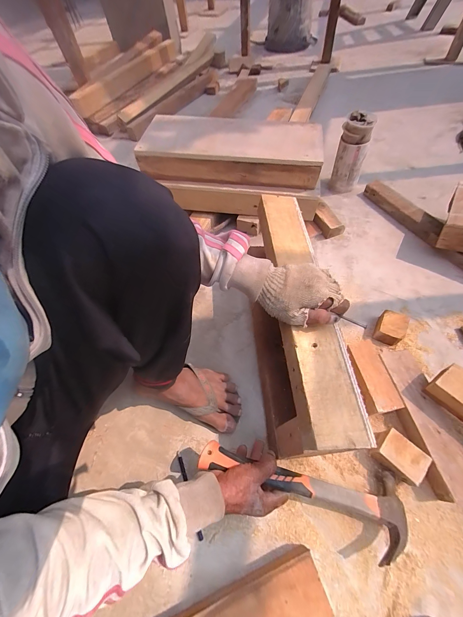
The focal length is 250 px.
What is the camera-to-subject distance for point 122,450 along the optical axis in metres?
0.509

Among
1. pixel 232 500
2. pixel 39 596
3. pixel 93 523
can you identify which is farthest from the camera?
pixel 232 500

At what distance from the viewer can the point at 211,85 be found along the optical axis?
137.0cm

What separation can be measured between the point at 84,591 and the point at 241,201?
0.785 meters

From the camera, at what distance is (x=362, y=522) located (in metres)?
0.421

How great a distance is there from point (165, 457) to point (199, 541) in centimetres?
14.1

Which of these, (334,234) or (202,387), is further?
(334,234)

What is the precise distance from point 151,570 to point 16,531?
0.888 ft

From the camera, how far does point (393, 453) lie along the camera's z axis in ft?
1.418

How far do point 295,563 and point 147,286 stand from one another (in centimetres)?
43.8

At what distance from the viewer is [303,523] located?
42.7 centimetres

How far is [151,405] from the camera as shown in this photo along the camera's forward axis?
1.792 feet

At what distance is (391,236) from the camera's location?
762mm

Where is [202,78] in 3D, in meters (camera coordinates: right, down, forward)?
(-0.158, -1.253, 1.384)

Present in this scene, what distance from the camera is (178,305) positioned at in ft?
0.913

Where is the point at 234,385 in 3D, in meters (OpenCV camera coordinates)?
(0.006, 0.160, 0.531)

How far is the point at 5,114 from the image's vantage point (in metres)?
0.141

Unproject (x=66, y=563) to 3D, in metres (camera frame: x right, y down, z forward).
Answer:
(-0.157, 0.243, 0.243)

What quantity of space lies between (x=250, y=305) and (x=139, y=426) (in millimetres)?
370

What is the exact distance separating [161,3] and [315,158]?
1617 mm

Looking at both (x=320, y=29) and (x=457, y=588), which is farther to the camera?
(x=320, y=29)

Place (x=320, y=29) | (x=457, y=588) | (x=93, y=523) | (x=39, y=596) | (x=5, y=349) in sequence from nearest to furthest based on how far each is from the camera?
(x=5, y=349), (x=39, y=596), (x=93, y=523), (x=457, y=588), (x=320, y=29)
